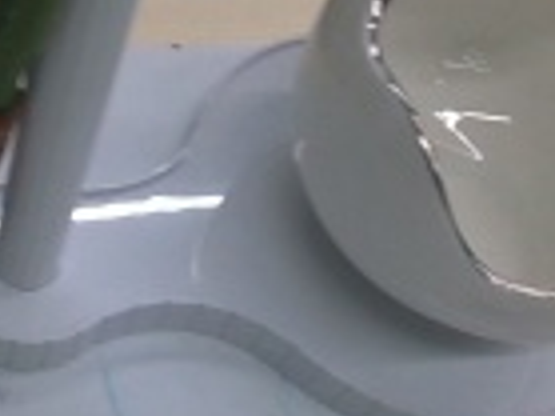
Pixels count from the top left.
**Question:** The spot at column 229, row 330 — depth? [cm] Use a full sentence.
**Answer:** Relative to the camera, the spot at column 229, row 330 sits at a depth of 27.1 centimetres.

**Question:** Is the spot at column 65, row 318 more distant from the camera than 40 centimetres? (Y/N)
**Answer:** N.

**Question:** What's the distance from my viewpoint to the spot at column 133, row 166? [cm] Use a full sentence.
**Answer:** The distance between the lens and the spot at column 133, row 166 is 29.0 centimetres.

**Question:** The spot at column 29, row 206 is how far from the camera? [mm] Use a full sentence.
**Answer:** The camera sees the spot at column 29, row 206 at a depth of 219 millimetres.

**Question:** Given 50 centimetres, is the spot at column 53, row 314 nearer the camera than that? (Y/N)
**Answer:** Y.

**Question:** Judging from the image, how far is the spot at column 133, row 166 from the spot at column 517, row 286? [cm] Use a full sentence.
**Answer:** distance from the spot at column 133, row 166 to the spot at column 517, row 286 is roughly 12.6 centimetres

